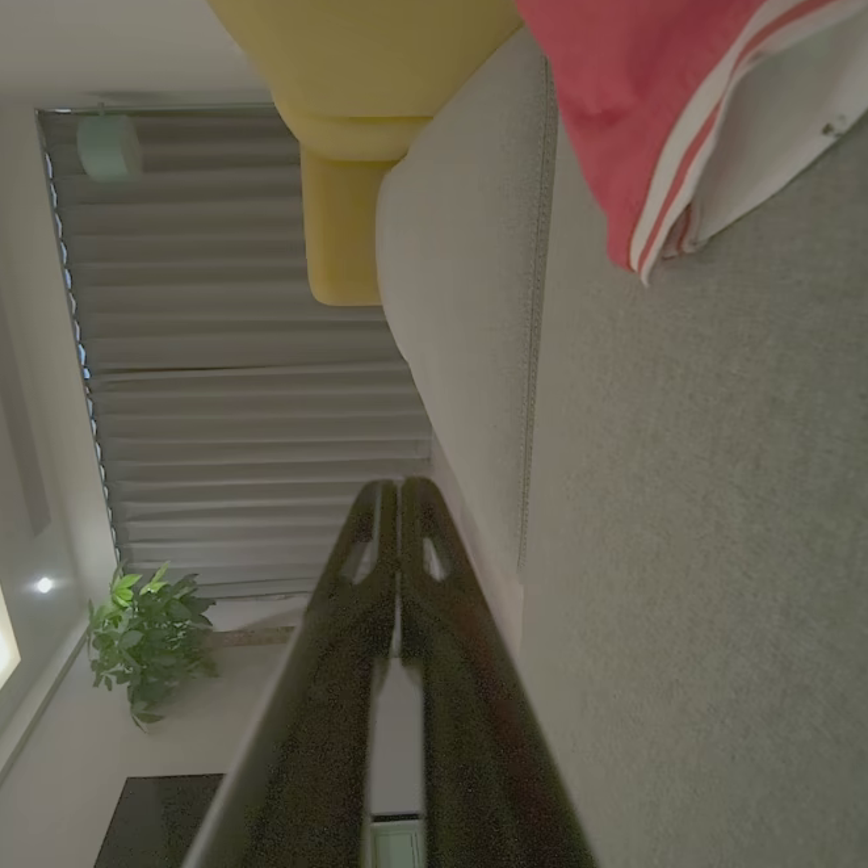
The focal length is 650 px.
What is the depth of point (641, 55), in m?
0.165
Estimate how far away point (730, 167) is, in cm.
18.0
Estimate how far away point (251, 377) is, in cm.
383.6
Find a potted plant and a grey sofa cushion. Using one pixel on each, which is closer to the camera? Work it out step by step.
Potted plant: at (149, 627), depth ≈ 340.1 cm
Grey sofa cushion: at (464, 193), depth ≈ 69.3 cm
Comparison: 69.3 < 340.1
Closer to the camera: grey sofa cushion
